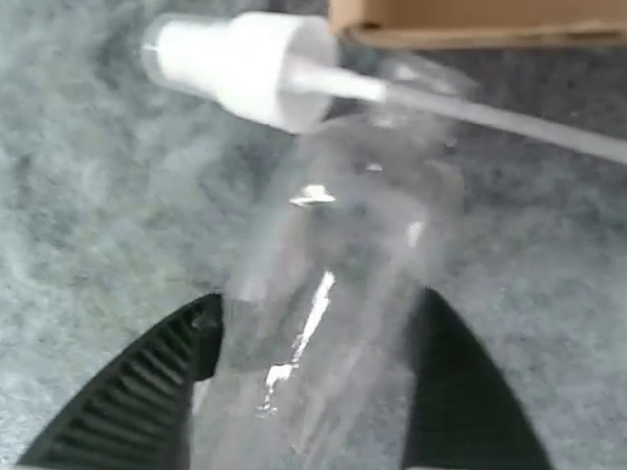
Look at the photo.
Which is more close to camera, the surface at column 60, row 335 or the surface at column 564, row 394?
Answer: Closer: the surface at column 564, row 394
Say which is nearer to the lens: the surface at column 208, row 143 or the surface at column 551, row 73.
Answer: The surface at column 551, row 73 is the nearer one.
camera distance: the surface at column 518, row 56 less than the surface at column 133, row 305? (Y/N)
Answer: Y.
